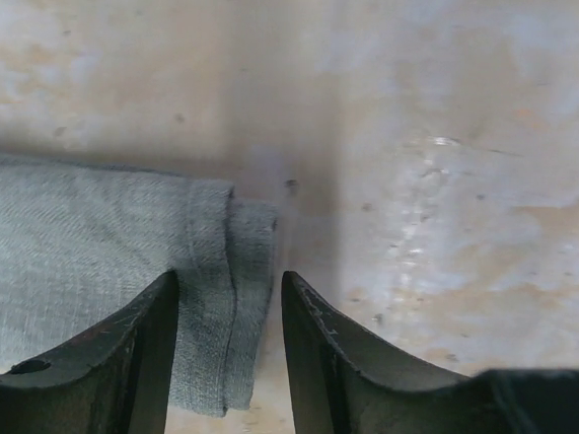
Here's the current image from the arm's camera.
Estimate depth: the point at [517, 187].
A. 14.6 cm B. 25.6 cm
A
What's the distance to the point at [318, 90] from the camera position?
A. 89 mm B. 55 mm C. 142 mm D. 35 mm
C
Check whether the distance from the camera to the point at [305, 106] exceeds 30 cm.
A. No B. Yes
A
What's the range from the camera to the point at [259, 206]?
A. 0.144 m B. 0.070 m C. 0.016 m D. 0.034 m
A
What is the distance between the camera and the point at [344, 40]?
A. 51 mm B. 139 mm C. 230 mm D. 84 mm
B
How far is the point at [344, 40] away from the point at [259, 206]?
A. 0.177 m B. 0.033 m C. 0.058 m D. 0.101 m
C
